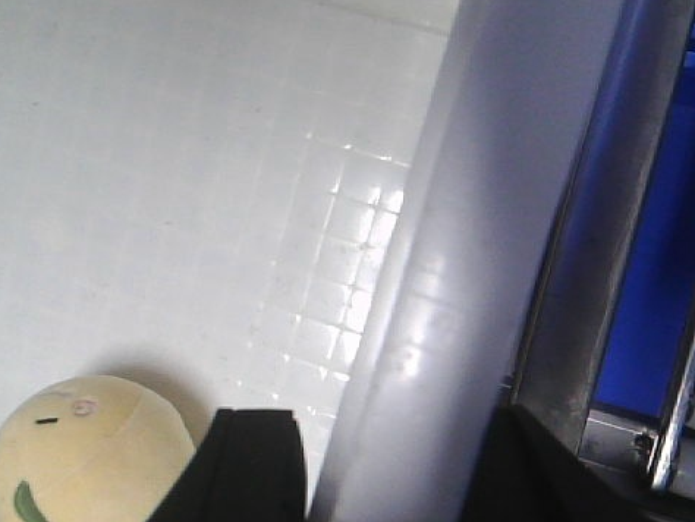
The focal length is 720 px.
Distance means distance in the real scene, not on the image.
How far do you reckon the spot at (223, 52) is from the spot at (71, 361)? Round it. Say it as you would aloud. sixteen centimetres
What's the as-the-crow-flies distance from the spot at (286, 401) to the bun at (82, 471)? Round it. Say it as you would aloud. nine centimetres
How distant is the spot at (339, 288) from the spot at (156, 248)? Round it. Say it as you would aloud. nine centimetres
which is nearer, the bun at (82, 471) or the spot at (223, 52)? the bun at (82, 471)
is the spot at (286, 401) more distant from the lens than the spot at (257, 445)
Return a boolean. true
